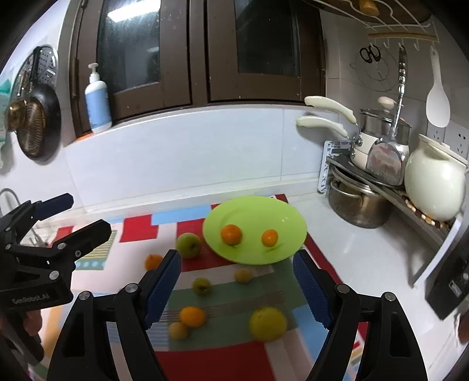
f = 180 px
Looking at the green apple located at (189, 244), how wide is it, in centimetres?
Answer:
4.9 cm
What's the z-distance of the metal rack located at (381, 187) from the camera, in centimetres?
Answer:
28.4 cm
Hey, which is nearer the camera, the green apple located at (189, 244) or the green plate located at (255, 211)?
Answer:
The green apple
